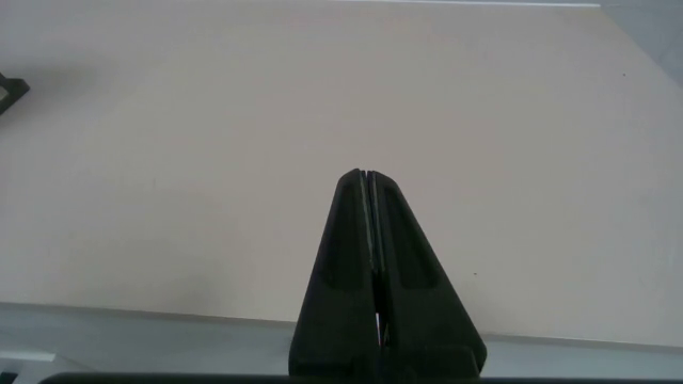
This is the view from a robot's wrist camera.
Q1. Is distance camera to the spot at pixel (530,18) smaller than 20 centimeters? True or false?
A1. false

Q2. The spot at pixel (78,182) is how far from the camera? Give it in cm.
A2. It's 35.3 centimeters away.

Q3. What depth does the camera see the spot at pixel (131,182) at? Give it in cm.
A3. Its depth is about 35.1 centimeters.

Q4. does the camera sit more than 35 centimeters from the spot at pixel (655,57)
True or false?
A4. true

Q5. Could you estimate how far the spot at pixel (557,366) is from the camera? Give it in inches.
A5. I'd say 10.3 inches.

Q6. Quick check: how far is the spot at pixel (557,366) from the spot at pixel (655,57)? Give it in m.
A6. Roughly 0.441 meters.

